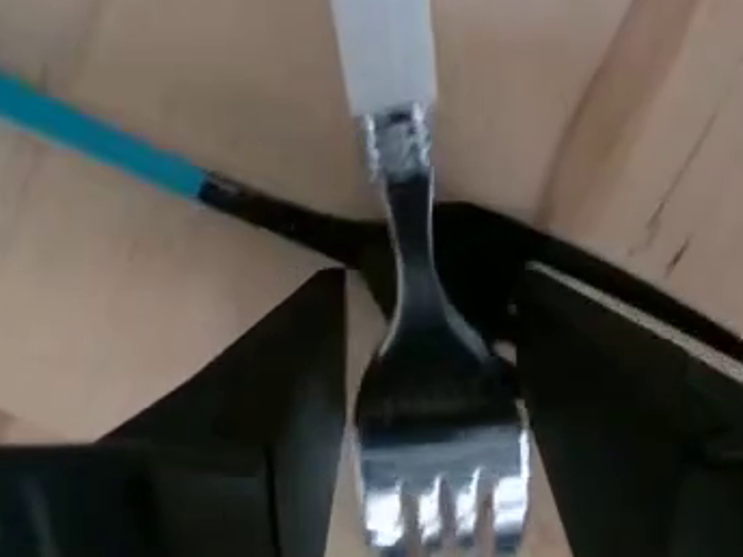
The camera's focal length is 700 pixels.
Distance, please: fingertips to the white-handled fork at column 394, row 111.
1.2in in a straight line.
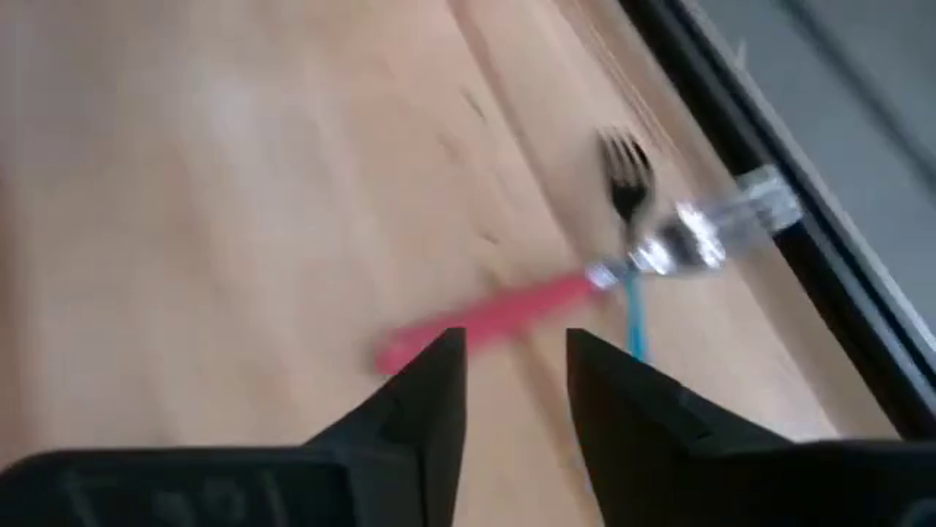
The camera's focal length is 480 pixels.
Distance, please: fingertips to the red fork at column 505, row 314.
3.6in in a straight line.
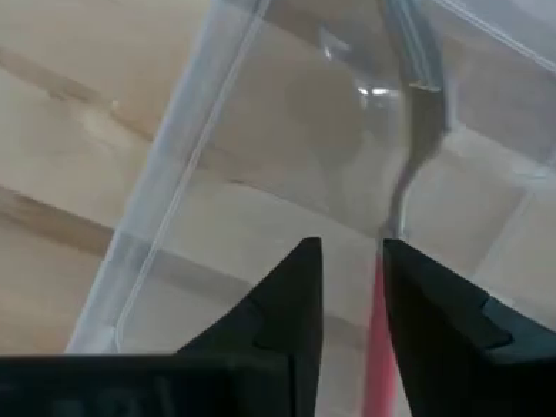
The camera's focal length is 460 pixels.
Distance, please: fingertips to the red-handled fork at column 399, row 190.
2.6in in a straight line.
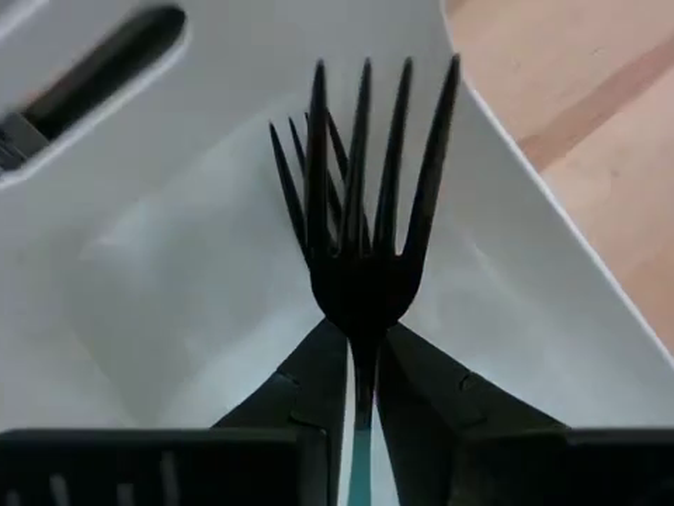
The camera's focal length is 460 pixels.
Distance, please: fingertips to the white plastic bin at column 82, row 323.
3.8in in a straight line.
